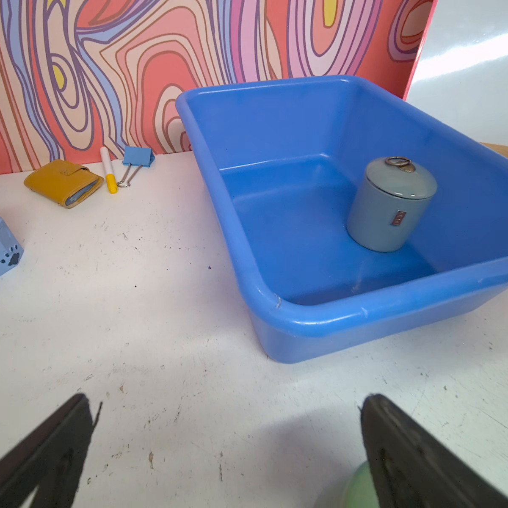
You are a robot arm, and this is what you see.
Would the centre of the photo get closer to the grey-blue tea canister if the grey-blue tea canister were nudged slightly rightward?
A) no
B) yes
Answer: A)
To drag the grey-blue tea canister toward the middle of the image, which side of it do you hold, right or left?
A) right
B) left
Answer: B)
